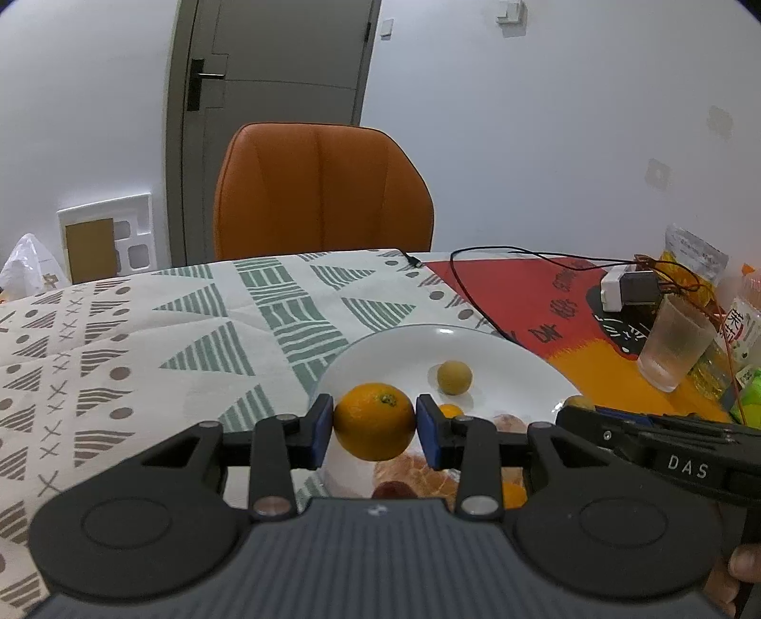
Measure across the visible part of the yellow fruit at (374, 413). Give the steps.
Actual size ≈ 3.2 cm
Edge pixels: (374, 383), (374, 461)
Size in the image = 461 - 383 = 78 px
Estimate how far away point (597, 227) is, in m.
0.703
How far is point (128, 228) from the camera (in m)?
1.241
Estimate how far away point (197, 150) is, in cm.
125.2
